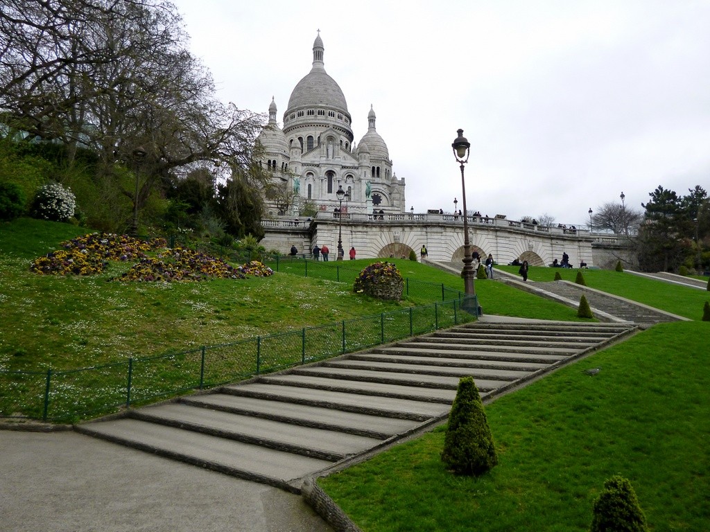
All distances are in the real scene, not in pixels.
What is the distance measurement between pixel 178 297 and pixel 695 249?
47.2 meters

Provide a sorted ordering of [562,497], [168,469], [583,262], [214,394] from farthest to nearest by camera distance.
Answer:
[583,262] > [214,394] > [168,469] > [562,497]

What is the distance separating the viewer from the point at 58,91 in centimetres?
1653

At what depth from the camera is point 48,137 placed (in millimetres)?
18016

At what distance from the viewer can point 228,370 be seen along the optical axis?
37.2 feet

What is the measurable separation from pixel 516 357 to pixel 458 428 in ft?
19.9

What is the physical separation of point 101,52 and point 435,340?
12.5m

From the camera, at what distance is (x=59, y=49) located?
13977 millimetres

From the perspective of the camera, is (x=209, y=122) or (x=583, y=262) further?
(x=583, y=262)

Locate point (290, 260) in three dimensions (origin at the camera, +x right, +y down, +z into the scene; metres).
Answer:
(-3.70, -0.30, 28.39)

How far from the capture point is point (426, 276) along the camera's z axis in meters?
27.6

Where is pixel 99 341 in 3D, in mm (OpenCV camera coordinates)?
(-6050, 1798, 11766)

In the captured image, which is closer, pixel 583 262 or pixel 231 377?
pixel 231 377

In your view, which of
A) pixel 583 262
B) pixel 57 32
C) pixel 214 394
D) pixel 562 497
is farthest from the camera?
pixel 583 262

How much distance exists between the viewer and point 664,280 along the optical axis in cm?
3209

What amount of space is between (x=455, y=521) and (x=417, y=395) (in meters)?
4.26

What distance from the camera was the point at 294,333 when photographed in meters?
12.6

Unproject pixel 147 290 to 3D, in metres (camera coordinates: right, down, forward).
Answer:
(-6.55, 0.78, 15.67)

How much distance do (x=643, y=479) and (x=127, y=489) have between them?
19.8ft

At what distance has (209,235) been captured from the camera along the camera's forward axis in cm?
2792

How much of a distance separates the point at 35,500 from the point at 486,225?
1453 inches

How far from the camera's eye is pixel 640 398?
7867mm

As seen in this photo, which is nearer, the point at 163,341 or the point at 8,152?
the point at 163,341
